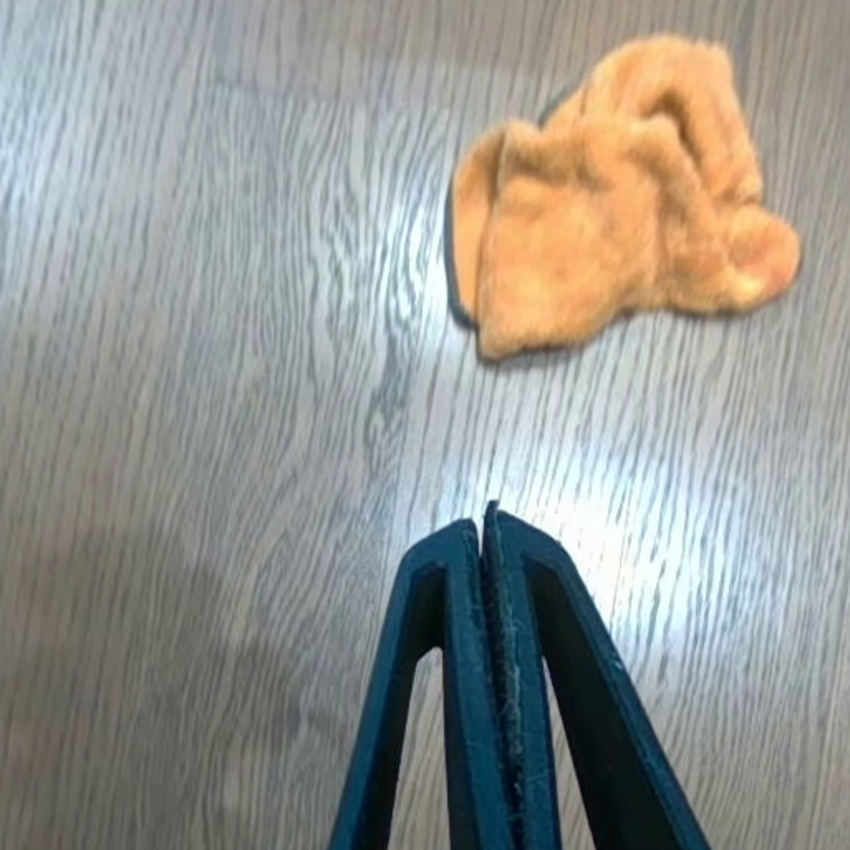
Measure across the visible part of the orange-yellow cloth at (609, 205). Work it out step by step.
Actual size ≈ 17.3 cm
Edges: (453, 265), (753, 151)
Apparent size = √((753 − 453)² + (265 − 151)²) = 321 px
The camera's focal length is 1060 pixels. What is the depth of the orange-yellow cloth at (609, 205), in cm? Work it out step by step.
Depth = focal length × actual size ÷ apparent size = 1060 × 17.3 ÷ 321 = 57.1 cm
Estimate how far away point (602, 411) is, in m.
0.579
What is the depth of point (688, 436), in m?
0.579
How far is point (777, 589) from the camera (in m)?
0.578
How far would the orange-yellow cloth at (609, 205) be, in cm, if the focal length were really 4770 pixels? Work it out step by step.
Depth = focal length × actual size ÷ apparent size = 4770 × 17.3 ÷ 321 = 257.1 cm
